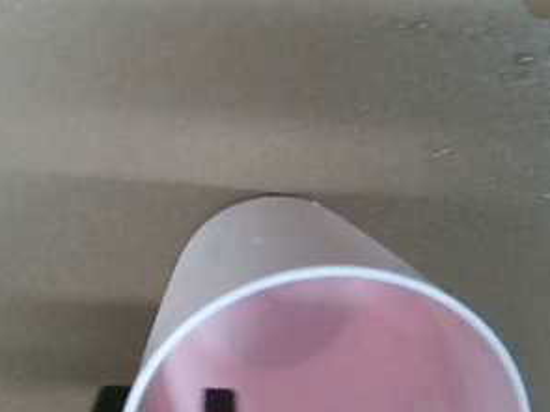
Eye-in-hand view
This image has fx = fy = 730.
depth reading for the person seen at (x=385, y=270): can't see any person
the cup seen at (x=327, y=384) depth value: 0.204 m
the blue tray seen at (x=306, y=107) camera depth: not in view
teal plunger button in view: no
